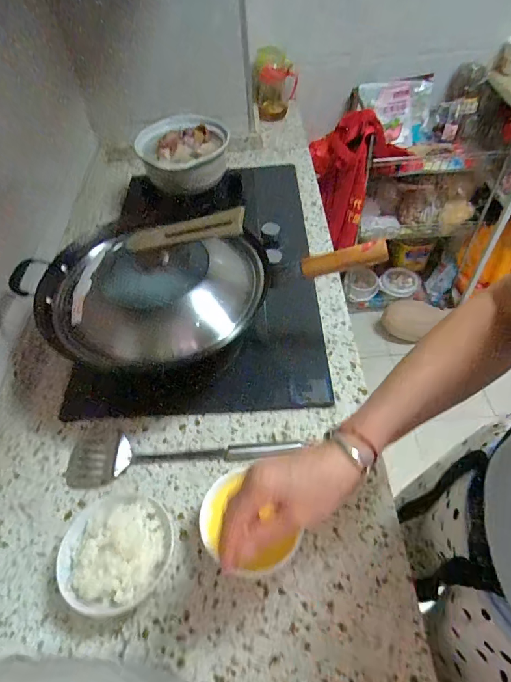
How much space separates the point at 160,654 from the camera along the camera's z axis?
463 mm

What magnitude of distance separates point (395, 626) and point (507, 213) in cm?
139.2

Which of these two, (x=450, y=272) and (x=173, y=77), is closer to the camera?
(x=173, y=77)

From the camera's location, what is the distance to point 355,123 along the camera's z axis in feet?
3.807

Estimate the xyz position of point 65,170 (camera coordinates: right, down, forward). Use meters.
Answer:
(-0.443, -0.399, 0.953)

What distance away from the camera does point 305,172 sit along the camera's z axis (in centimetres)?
105.3

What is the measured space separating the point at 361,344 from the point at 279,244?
3.121 ft

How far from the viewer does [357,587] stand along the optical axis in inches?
19.46

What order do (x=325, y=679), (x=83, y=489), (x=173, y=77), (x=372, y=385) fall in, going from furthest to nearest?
(x=372, y=385)
(x=173, y=77)
(x=83, y=489)
(x=325, y=679)

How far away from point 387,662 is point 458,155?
4.422 ft

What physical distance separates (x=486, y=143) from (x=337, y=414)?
1192 millimetres

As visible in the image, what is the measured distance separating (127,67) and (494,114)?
116.9 cm

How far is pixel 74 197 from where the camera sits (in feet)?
3.250

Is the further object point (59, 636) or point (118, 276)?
point (118, 276)

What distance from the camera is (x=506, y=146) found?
50.59 inches

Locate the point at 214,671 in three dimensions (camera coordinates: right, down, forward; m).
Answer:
(-0.045, 0.366, 0.452)

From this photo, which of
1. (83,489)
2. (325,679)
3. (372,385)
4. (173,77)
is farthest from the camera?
(372,385)

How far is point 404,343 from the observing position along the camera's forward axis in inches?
63.86

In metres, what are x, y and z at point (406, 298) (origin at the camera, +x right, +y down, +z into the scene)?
(0.624, -0.177, 1.690)

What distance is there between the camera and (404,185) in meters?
1.395

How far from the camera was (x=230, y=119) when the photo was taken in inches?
47.76

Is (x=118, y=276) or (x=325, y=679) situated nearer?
(x=325, y=679)

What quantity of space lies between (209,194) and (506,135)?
103.7 cm
